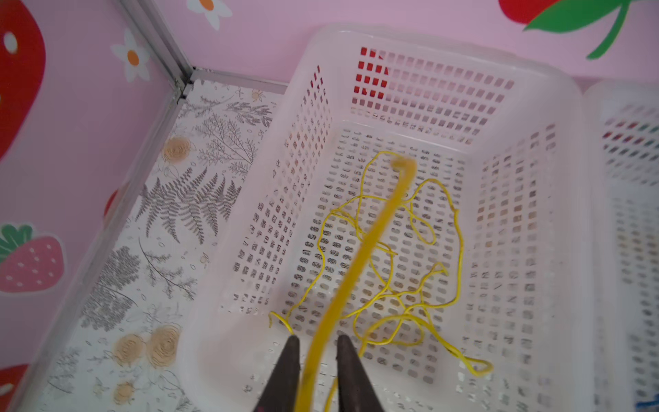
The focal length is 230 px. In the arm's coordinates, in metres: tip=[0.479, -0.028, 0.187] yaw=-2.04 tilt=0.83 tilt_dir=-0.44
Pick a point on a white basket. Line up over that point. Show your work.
White basket: at (474, 110)
Going straight down, the gripper lands at: (318, 348)
Offset right in the image ~ 0.180 m
Offset up in the image ~ 0.217 m
Image right, in the arm's axes = (cos(yaw), sin(yaw)) = (cos(-2.04), sin(-2.04)) = (-0.452, -0.892)
Image up, in the arm's axes = (-sin(yaw), cos(yaw)) = (0.892, -0.452)
Move = offset right * image right + offset up * image up = 0.180 * (-0.452, -0.892) + 0.217 * (0.892, -0.452) = (0.112, -0.259) m
Target = tip + move = (0.479, -0.028) + (0.112, -0.259) = (0.591, -0.287) m
Length of the move = sqrt(0.112**2 + (-0.259)**2) = 0.282 m
Lined up before the move (within 0.02 m)? 0.282 >= 0.02, so no
